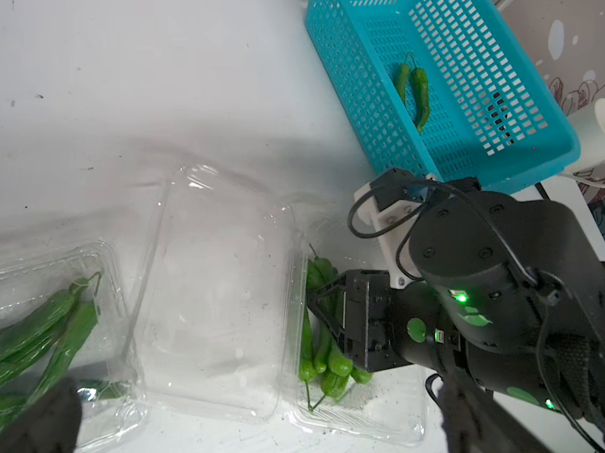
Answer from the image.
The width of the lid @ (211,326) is 0.137 m.
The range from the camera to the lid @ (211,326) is 0.329 m.
